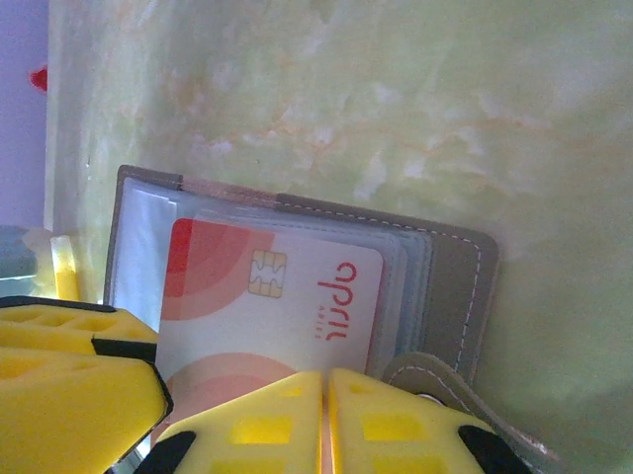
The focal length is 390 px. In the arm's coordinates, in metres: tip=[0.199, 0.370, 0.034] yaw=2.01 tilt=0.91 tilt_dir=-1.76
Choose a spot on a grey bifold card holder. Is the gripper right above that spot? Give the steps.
Grey bifold card holder: pixel (440, 266)
Where the gripper would land: (380, 369)
Error right in the picture ≈ 0.022 m
Error up in the picture ≈ 0.030 m
Picture right, in the arm's axes = (cos(yaw), sin(yaw)) = (cos(2.01), sin(2.01)) = (-0.425, 0.905)
Picture up, in the arm's axes = (-sin(yaw), cos(yaw)) = (-0.905, -0.425)
Move = error right × picture right + error up × picture up = 0.022 × (-0.425, 0.905) + 0.030 × (-0.905, -0.425) = (-0.036, 0.007) m
Goal = tip + move = (0.199, 0.370) + (-0.036, 0.007) = (0.163, 0.377) m
Distance to move = √((-0.036)² + 0.007²) = 0.037 m
Lined up (within 0.02 m)? 0.037 ≥ 0.02, so no
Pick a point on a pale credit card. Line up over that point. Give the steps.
Pale credit card: pixel (264, 305)
Where the gripper would land: (380, 369)
Error right in the picture ≈ -0.013 m
Error up in the picture ≈ 0.020 m
Picture right, in the arm's axes = (cos(yaw), sin(yaw)) = (cos(2.01), sin(2.01)) = (-0.425, 0.905)
Picture up, in the arm's axes = (-sin(yaw), cos(yaw)) = (-0.905, -0.425)
Move = error right × picture right + error up × picture up = -0.013 × (-0.425, 0.905) + 0.020 × (-0.905, -0.425) = (-0.013, -0.020) m
Goal = tip + move = (0.199, 0.370) + (-0.013, -0.020) = (0.186, 0.350) m
Distance to move = √((-0.013)² + (-0.020)²) = 0.024 m
Lined up before moving (within 0.02 m)? 0.024 ≥ 0.02, so no
